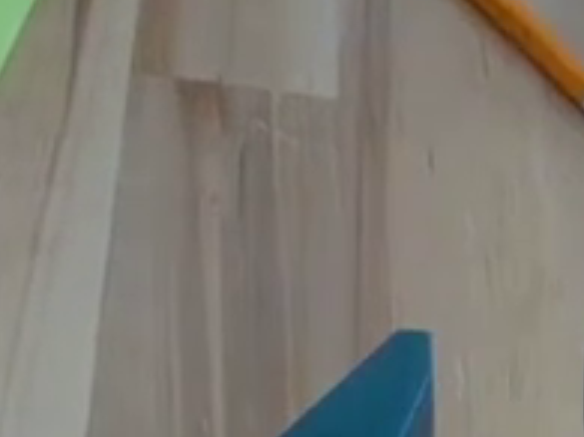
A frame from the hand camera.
What's the depth of the spot at (184, 387) in this frame?
0.170m

What's the depth of the spot at (103, 252) in this frame?
0.181m

What's the depth of the spot at (528, 420) in this frame?
0.178m

What's the depth of the spot at (184, 61) in this frame?
0.208m

What's the depth of the spot at (492, 234) in this frame?
0.200m

What's the depth of the spot at (220, 214) in this frame?
0.190m

In this image, is the spot at (444, 217) over 0.4m away from the camera? (Y/N)
N

